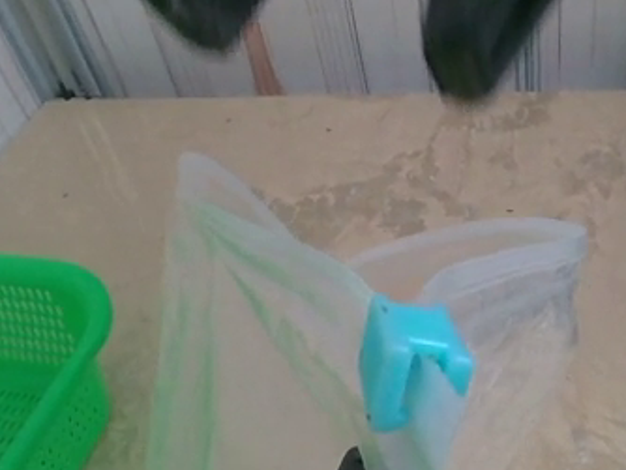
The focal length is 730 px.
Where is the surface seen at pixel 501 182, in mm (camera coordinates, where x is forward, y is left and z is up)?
(611, -160, 45)

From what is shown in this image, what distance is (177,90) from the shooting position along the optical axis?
0.897 m

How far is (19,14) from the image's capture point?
84.7 cm

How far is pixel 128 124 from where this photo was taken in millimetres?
800

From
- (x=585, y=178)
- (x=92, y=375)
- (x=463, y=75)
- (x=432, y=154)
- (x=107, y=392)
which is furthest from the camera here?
(x=432, y=154)

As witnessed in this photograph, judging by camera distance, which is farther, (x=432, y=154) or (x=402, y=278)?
(x=432, y=154)

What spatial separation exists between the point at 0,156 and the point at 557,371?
2.040 ft

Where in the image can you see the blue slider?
(413, 360)

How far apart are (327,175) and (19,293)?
0.911ft

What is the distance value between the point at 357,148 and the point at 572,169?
0.197 m

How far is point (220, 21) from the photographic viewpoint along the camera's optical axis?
0.251ft

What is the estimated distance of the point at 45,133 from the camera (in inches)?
32.27

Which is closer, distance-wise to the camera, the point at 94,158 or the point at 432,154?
the point at 432,154

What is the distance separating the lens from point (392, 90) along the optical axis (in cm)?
81.8

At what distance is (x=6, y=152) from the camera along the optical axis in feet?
2.658

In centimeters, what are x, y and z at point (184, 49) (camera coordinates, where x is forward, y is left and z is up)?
(85.8, 14.7, 21.5)

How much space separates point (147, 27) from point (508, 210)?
1.604ft

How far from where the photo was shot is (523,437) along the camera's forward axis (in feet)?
1.444
